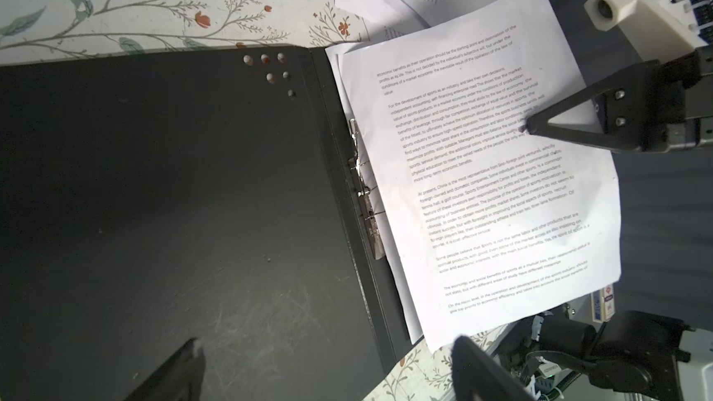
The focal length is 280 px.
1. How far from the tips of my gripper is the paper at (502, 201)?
0.253 m
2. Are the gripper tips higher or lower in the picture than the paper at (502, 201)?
lower
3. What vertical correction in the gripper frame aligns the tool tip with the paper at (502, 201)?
down: 0.041 m
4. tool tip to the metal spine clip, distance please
0.189 m
